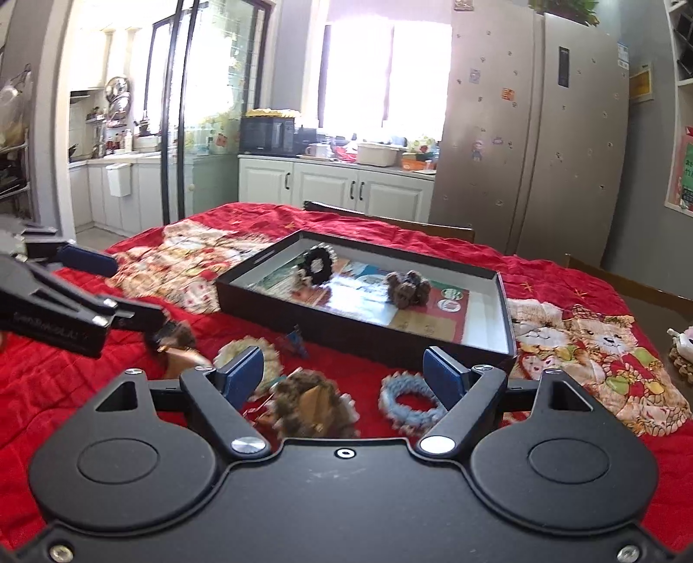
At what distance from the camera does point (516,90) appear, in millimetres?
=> 1094 millimetres
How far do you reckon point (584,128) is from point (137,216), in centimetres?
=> 327.0 centimetres
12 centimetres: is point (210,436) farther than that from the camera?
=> No
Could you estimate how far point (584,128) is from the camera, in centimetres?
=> 102.8 centimetres
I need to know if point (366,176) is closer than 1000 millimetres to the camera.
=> No
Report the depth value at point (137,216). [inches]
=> 96.6 inches
